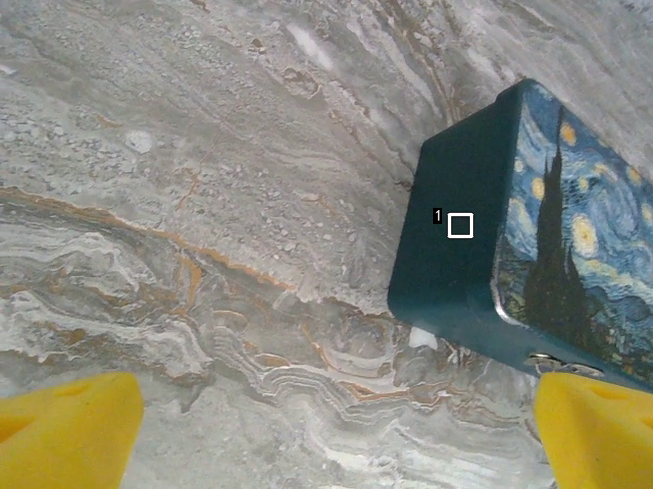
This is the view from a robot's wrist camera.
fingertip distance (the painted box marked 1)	12.6 cm.
